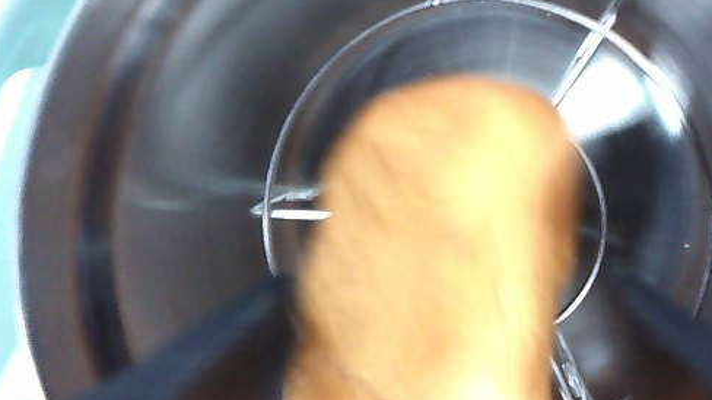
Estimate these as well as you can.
**Question:** Say how far the tool tip is from the orange-brown potato near <435, 270>. Give it in metres. Round it.
**Answer:** 0.02

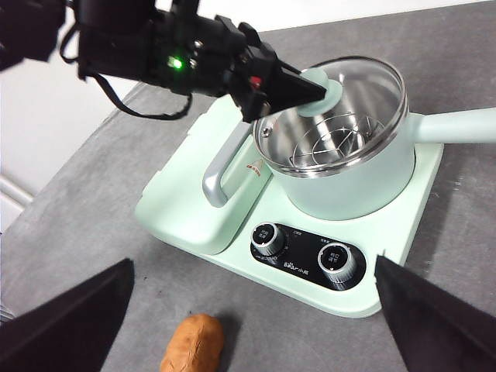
**Question:** Say how far the tool tip is from the steamer near <349, 182>. Give it in metres. Round it.
**Answer:** 0.22

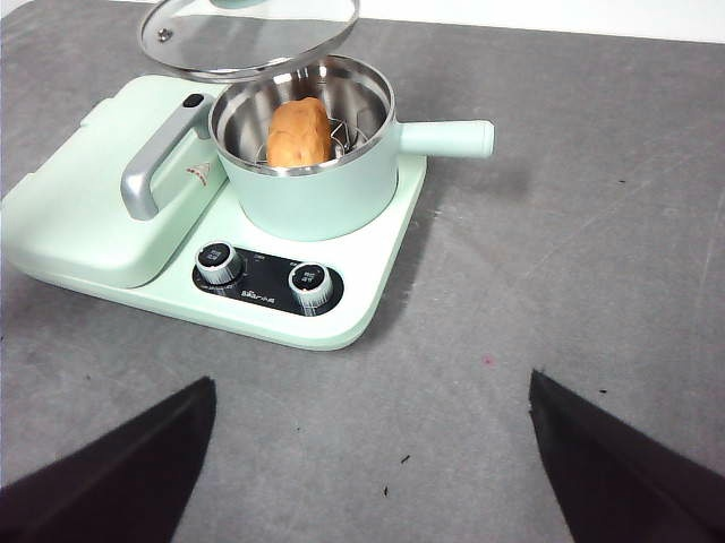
**Question:** Say how far the tool tip is from the orange-brown potato near <299, 131>. Give it in metres. Round it.
**Answer:** 0.33

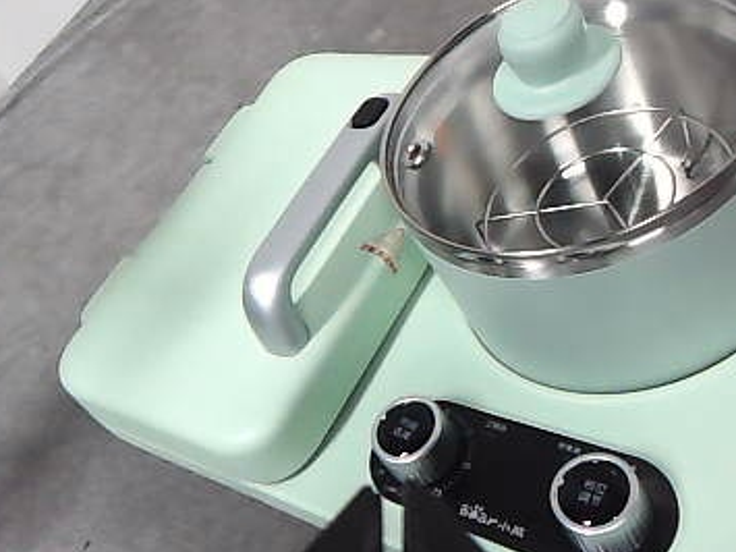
**Question:** Say how far the tool tip is from the steamer. Give it in metres. Round it.
**Answer:** 0.24

